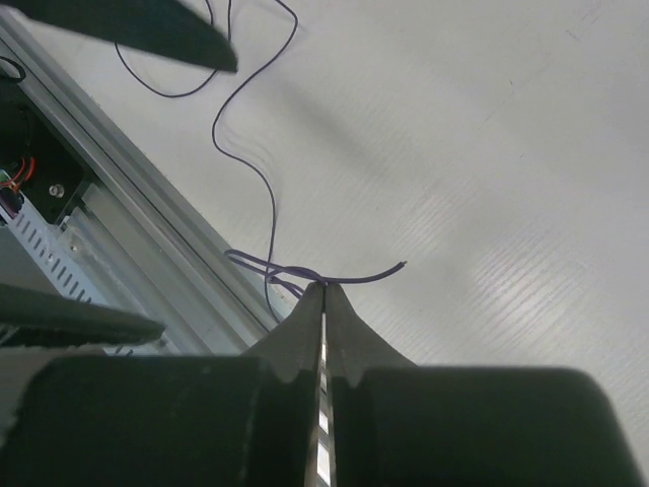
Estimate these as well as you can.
Say which is nearer to the lens: point (x=434, y=322) or point (x=419, y=389).
point (x=419, y=389)
From this vantage point, how far off is point (x=535, y=53)?
0.256 m
Of the two, point (x=482, y=330) and point (x=10, y=320), which is closest to the camera?
point (x=10, y=320)
In this photo, does point (x=235, y=303) lie less than 0.2 m from the point the shot was taken from?
no
Tell me how far it is between point (x=123, y=124) and point (x=10, y=320).
0.337 m
How far off is point (x=123, y=124) from whoever took this picture?
0.363 m
